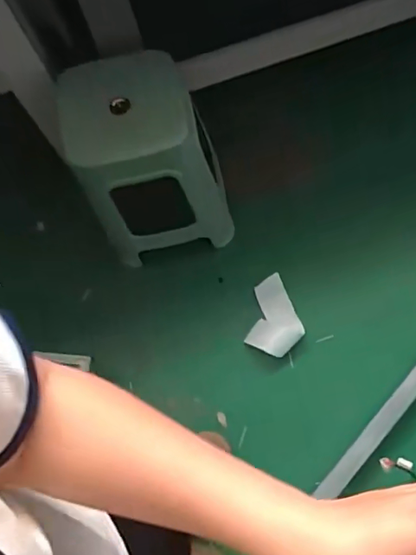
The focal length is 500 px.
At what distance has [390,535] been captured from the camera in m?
0.264

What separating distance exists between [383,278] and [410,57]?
3.264ft

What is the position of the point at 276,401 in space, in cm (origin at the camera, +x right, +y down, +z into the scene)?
(35.2, 63.3, 248.8)

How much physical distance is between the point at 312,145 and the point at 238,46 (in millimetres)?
645

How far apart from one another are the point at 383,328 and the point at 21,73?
5.859 ft

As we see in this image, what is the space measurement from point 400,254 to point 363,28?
106.2cm

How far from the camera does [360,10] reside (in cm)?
136.2

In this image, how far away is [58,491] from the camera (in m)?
0.349

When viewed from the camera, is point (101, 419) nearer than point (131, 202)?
Yes

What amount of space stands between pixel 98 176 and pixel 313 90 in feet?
2.613

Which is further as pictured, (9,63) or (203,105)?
(203,105)

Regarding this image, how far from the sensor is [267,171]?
77.51 inches

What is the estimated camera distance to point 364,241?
2.275 meters

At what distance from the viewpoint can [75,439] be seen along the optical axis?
346 millimetres

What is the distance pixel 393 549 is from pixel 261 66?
55.28 inches

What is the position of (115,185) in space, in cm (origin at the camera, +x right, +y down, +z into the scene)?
(-20.5, -20.7, 121.6)

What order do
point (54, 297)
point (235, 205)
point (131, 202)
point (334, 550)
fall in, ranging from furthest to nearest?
point (235, 205)
point (54, 297)
point (131, 202)
point (334, 550)

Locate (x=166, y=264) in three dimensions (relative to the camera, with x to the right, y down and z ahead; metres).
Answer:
(-0.120, -0.034, 1.594)

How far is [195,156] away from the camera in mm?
1103

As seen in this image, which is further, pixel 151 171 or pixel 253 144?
pixel 253 144

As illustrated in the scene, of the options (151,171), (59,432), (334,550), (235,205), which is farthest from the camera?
(235,205)

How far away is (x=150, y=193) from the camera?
1.234 metres

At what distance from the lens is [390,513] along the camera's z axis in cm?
27.2
